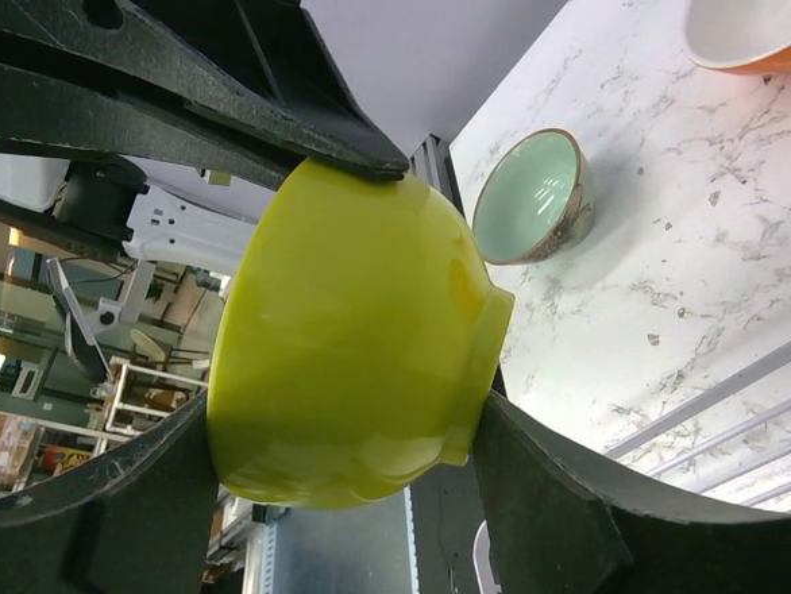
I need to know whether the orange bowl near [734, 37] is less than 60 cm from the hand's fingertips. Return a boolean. true
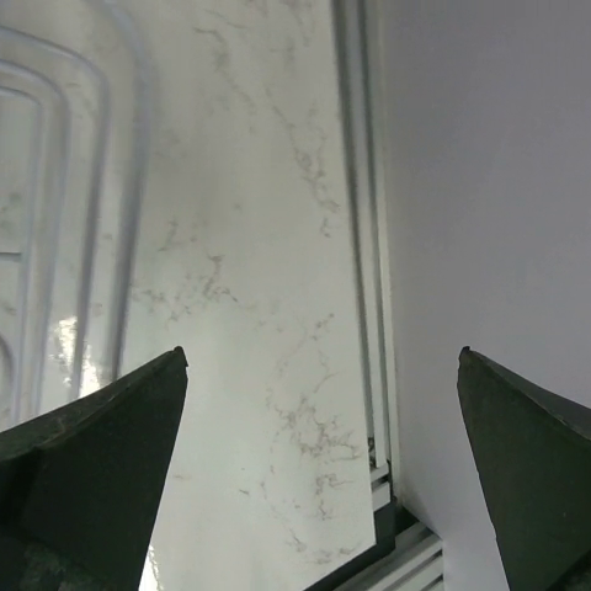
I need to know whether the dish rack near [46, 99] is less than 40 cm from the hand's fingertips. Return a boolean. true
